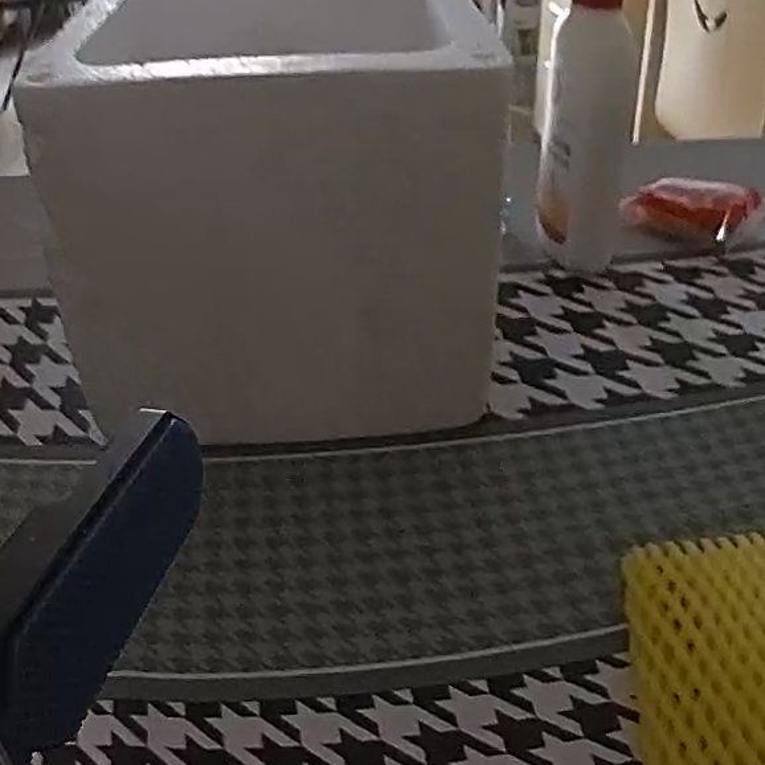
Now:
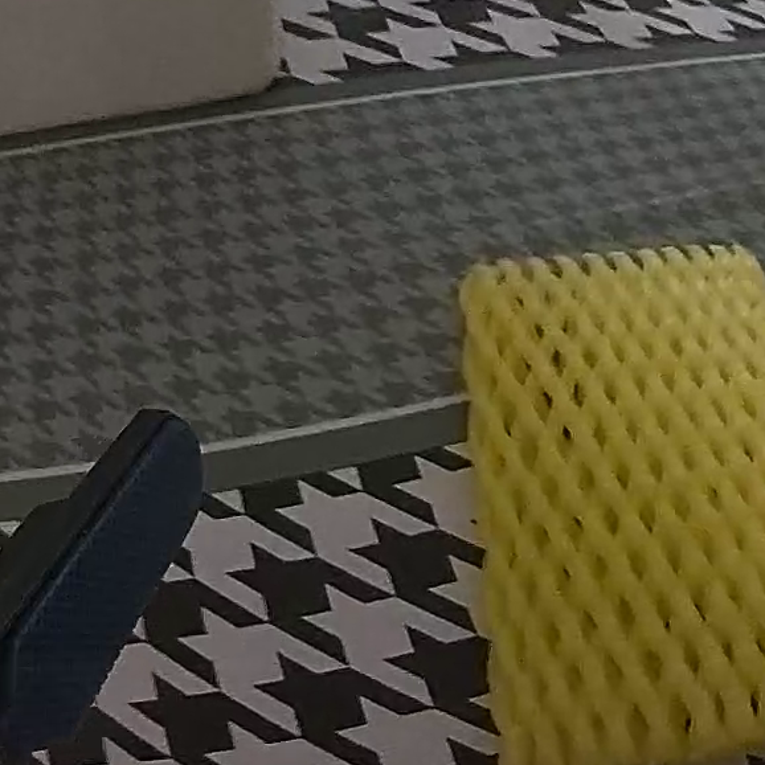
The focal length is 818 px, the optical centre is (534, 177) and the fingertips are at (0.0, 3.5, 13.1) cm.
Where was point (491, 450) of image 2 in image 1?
[644, 654]
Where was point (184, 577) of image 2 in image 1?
[451, 729]
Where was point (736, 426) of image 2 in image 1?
out of view
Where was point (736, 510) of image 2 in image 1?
out of view
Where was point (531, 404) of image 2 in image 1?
[668, 627]
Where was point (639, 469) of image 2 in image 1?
[733, 660]
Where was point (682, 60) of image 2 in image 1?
out of view
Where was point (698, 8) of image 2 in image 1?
out of view
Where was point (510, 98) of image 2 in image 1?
[646, 430]
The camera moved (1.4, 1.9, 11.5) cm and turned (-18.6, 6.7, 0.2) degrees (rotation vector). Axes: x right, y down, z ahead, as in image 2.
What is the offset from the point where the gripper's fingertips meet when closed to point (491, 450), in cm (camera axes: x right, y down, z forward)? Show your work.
Same point in image 1: (644, 654)
Lens distortion: too large to triangulate
Estimated depth ≈ 15.1 cm
Right of the camera ≈ -0.8 cm
Down from the camera ≈ 5.3 cm
From the fingertips = (right, down, depth) − fingertips = (-0.8, 5.3, 15.1) − (0.0, 3.5, 13.1) = (-0.8, 1.8, 2.0) cm
Would the fingertips close on that exact spot? no
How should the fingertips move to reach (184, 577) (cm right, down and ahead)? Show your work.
Same point in image 1: (451, 729)
Lens distortion: too large to triangulate
Estimated depth ≈ 13.1 cm
Right of the camera ≈ -6.6 cm
Down from the camera ≈ 7.6 cm
From the fingertips = (right, down, depth) − fingertips = (-6.6, 7.6, 13.1) − (0.0, 3.5, 13.1) = (-6.6, 4.1, 0.0) cm
Would the fingertips close on that exact spot? no
